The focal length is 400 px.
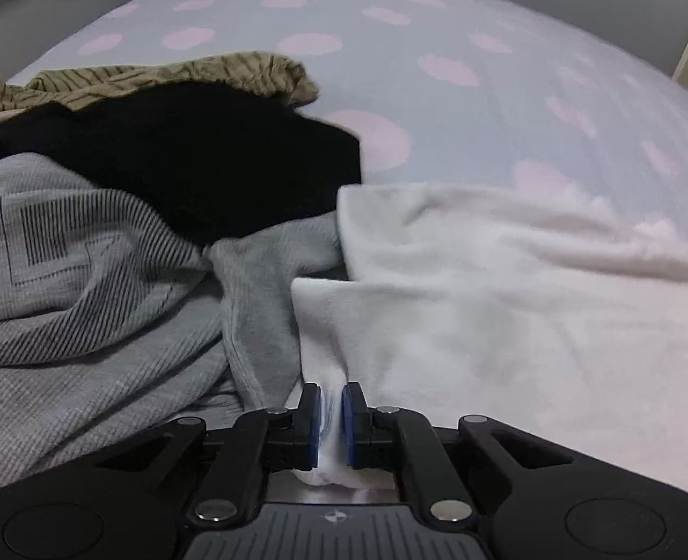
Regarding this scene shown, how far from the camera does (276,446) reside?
9.2 centimetres

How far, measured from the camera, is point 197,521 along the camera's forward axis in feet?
0.18

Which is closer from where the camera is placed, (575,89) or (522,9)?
(575,89)

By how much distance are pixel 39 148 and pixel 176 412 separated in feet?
0.48

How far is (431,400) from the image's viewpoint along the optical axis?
14.9 centimetres

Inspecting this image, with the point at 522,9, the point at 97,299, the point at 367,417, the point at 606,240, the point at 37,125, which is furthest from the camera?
the point at 522,9

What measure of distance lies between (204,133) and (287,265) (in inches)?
3.56

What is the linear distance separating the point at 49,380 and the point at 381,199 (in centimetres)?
18.2

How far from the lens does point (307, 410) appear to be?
11.3 cm

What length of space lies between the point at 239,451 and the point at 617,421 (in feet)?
0.64

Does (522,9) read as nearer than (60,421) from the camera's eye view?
No

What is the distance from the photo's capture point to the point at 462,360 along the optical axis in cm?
16.7

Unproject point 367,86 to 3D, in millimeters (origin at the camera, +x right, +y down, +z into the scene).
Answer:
(22, -174, 329)

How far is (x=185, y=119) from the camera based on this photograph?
7.74 inches

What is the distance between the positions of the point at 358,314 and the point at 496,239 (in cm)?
12.4

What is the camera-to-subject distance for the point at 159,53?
359mm

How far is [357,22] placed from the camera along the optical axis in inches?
17.35

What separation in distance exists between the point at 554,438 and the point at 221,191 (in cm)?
19.3

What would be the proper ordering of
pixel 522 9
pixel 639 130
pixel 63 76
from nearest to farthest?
pixel 63 76 < pixel 639 130 < pixel 522 9

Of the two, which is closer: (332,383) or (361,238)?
(332,383)

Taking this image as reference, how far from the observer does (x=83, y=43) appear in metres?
0.40

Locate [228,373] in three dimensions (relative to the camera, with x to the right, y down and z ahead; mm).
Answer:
(-47, 38, 156)

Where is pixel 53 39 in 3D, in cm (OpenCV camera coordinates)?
(-105.1, -90.0, 96.6)
